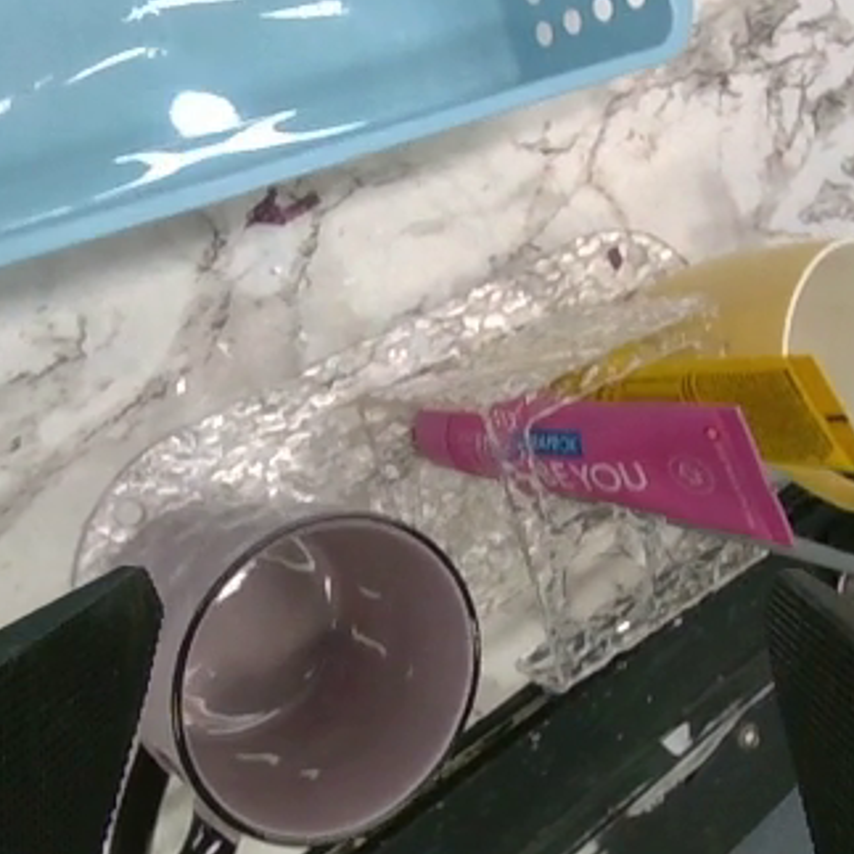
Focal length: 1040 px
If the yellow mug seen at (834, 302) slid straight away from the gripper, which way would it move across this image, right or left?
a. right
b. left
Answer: a.
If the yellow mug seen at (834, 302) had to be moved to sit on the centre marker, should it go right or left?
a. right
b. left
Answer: b.
